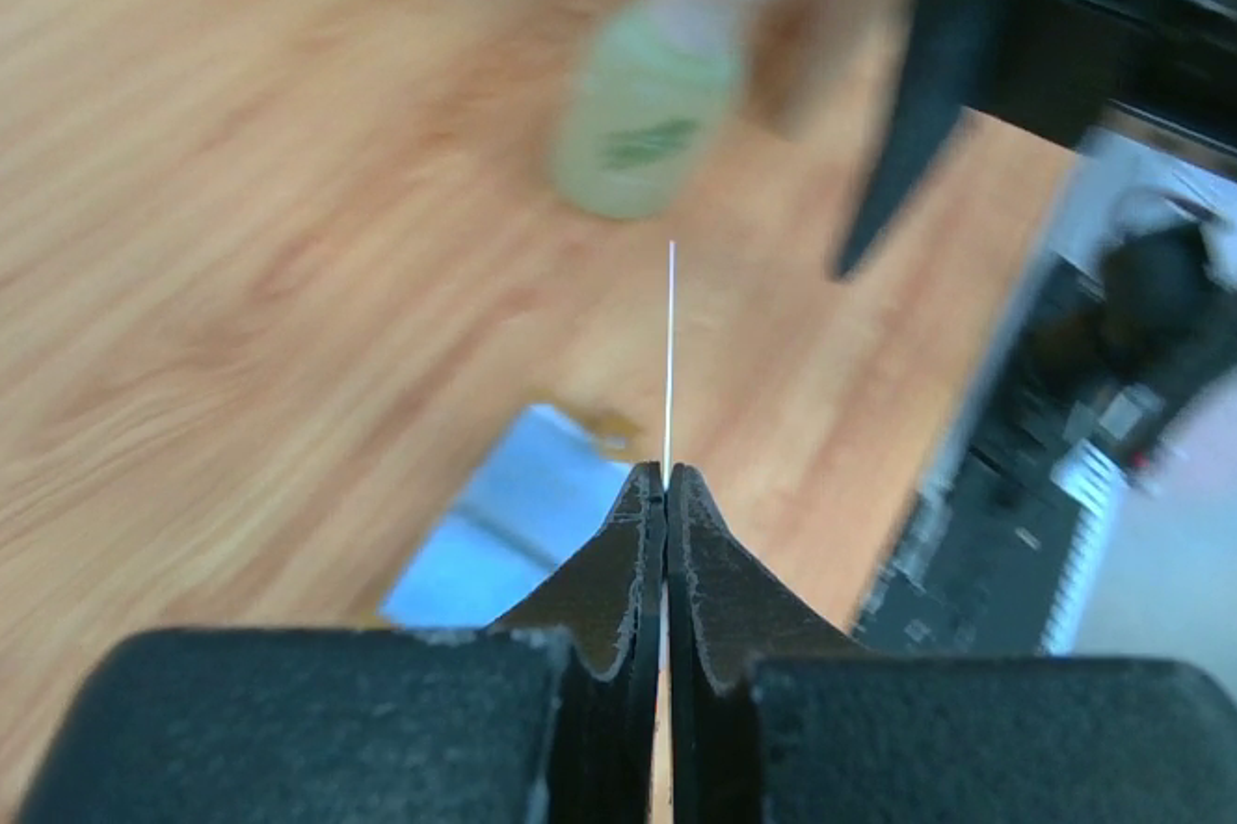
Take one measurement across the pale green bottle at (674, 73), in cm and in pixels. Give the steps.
Physical size: about 7.8 cm
Edge pixels: (604, 27), (731, 111)
Apparent size = sqrt((731 - 604)^2 + (111 - 27)^2) = 152 px
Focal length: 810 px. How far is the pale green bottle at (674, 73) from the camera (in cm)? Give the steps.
Distance from the camera = focal length * physical size / apparent size = 810 * 7.8 / 152 = 41.6 cm
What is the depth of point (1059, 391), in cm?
55.0
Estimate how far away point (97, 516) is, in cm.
34.9
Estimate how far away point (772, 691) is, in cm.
3.5
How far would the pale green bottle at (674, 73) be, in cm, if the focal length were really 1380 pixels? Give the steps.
Distance from the camera = focal length * physical size / apparent size = 1380 * 7.8 / 152 = 70.8 cm
